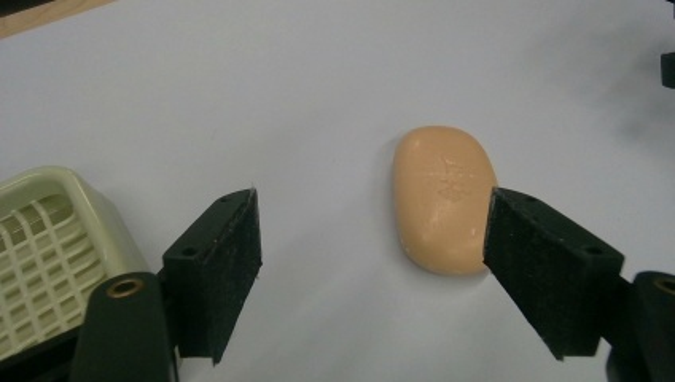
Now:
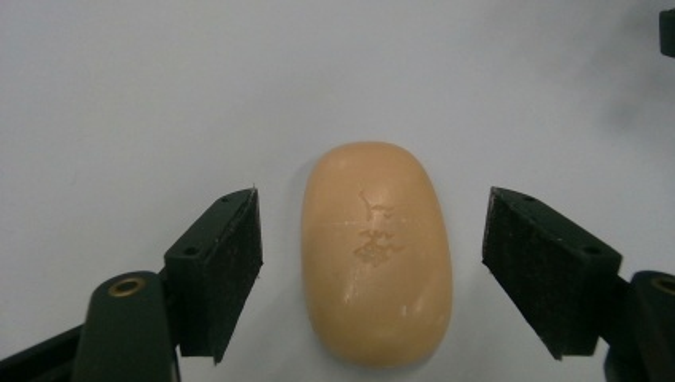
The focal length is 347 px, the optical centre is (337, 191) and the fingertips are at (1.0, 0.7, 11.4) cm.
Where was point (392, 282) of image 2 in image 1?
[465, 213]
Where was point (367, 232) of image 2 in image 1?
[446, 180]
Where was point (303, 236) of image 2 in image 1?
[394, 185]
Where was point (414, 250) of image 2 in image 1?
[480, 195]
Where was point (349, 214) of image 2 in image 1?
[433, 168]
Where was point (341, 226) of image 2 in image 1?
[428, 175]
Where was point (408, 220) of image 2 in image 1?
[474, 176]
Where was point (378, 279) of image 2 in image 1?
[455, 210]
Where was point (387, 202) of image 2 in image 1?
[459, 163]
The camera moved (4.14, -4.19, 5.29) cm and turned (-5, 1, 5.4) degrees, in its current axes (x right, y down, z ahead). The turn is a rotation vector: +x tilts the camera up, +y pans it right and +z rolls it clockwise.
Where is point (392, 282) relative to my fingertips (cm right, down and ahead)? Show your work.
In image 1: (465, 213)
Lens distortion: small
Without the rotation = (465, 213) rotated by (5, -1, -5.4) degrees = (458, 171)
Disparity in y = 171 − 282 = -111 px
Pixels from centre = 171 − 191 = -20 px
Depth = (focal length × move down − pixels from centre × move ahead) / disparity = (347 × (-4.19) − (-20) × 5.29) / (-111) = (-1453.93 − (-105.8)) / (-111) = -1348.13 / (-111) = 12.1 cm
Right of the camera = (x − centre x) × depth / focal length = (392 − 337) × 12.1 / 347 = 1.9 cm
Down from the camera = (y − centre y) × depth / focal length = (282 − 191) × 12.1 / 347 = 3.2 cm
Offset = (right, down, depth) − fingertips = (1.9, 3.2, 12.1) − (1.0, 0.7, 11.4) = (0.9, 2.5, 0.7) cm
Between the fingers? no
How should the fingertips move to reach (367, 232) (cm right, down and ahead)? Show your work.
In image 1: (446, 180)
Lens distortion: small
Without the rotation = (446, 180) rotated by (5, -1, -5.4) degrees = (437, 140)
Disparity in y = 140 − 232 = -92 px
Pixels from centre = 140 − 191 = -51 px
Depth = (focal length × move down − pixels from centre × move ahead) / disparity = (347 × (-4.19) − (-51) × 5.29) / (-92) = (-1453.93 − (-269.79)) / (-92) = -1184.14 / (-92) = 12.9 cm
Right of the camera = (x − centre x) × depth / focal length = (367 − 337) × 12.9 / 347 = 1.1 cm
Down from the camera = (y − centre y) × depth / focal length = (232 − 191) × 12.9 / 347 = 1.5 cm
Offset = (right, down, depth) − fingertips = (1.1, 1.5, 12.9) − (1.0, 0.7, 11.4) = (0.1, 0.8, 1.5) cm
Between the fingers? maybe
